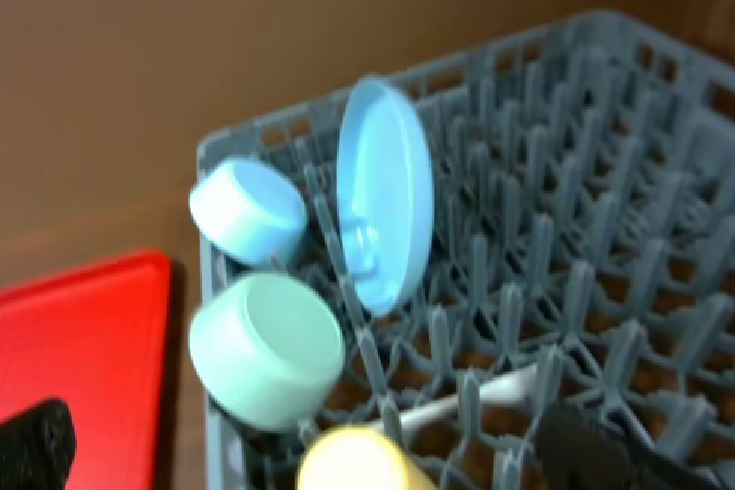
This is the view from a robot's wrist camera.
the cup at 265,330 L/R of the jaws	left
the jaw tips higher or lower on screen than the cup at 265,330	lower
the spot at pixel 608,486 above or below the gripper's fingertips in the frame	below
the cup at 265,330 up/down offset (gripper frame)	down by 0.12 m
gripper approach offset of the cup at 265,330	0.20 m
